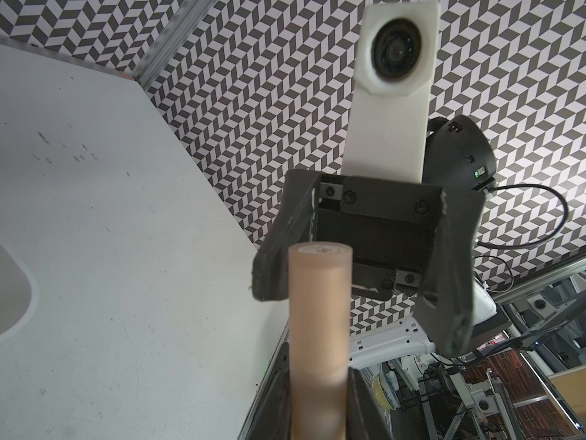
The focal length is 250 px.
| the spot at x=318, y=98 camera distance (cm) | 63.8 |
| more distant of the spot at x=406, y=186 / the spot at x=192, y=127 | spot at x=192, y=127 |
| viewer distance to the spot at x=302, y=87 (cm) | 64.1 |
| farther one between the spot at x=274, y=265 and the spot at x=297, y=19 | spot at x=297, y=19 |
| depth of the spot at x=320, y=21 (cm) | 59.6 |
